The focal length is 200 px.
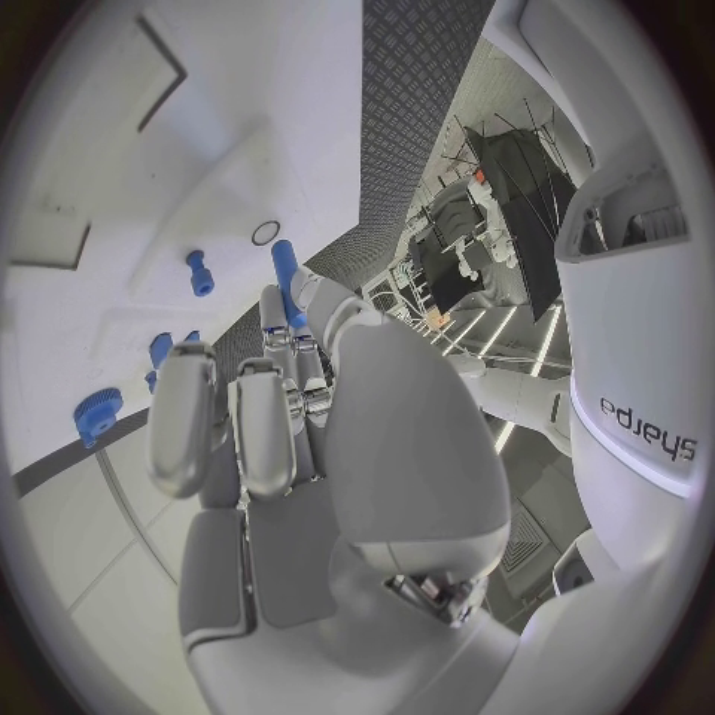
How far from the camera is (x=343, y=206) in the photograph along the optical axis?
166 millimetres

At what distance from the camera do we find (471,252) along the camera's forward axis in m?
2.135

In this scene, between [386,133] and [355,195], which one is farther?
[355,195]

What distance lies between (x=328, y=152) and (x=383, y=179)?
0.290 feet

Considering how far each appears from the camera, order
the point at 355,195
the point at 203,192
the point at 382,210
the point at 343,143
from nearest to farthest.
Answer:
1. the point at 203,192
2. the point at 343,143
3. the point at 355,195
4. the point at 382,210

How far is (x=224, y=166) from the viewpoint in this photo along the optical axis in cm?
6.4

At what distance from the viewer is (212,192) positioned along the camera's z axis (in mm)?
71

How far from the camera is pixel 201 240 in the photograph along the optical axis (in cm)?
9.0

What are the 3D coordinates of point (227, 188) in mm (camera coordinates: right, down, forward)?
(-63, -68, 75)

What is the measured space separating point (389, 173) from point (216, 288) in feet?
0.583

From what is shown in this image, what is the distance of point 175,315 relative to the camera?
0.399 feet

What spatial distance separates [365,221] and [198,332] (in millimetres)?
217

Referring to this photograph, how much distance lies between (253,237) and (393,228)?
0.885ft

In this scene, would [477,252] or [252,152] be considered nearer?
[252,152]

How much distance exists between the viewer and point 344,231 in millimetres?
215

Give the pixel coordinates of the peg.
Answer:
(283, 267)

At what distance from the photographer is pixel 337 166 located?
114 mm

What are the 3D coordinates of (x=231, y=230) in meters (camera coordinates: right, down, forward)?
(-0.075, -0.063, 0.102)
